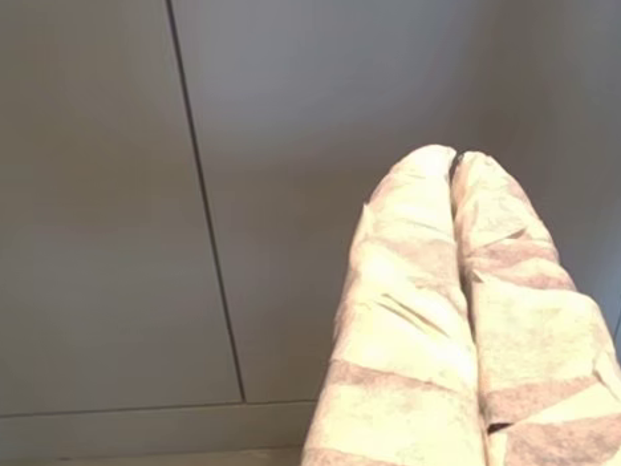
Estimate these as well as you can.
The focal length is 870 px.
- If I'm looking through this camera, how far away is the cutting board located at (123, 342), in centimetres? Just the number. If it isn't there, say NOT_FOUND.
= NOT_FOUND
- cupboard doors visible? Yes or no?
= yes
